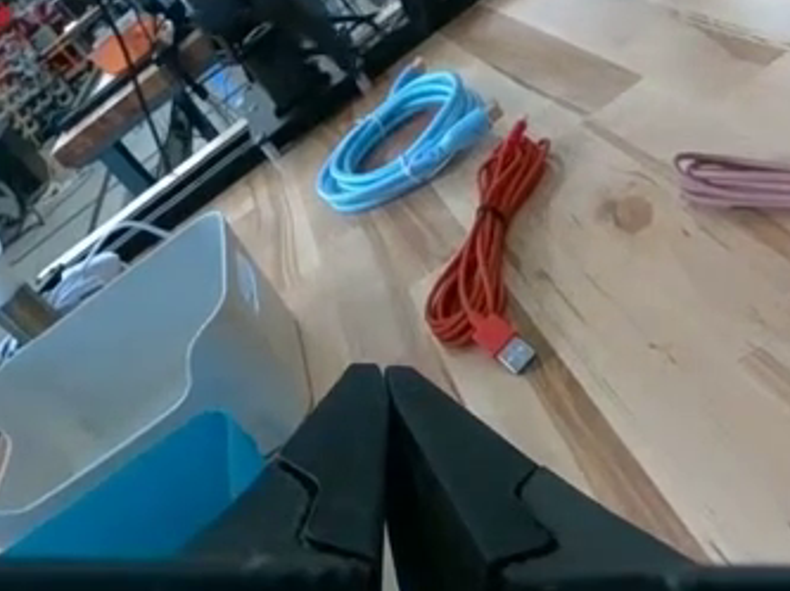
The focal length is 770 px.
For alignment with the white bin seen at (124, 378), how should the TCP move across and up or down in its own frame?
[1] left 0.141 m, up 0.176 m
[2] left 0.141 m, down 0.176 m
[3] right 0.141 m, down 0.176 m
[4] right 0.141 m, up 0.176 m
[2] left 0.141 m, down 0.176 m
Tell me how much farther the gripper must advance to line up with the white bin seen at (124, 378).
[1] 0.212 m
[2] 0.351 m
[2] 0.351 m
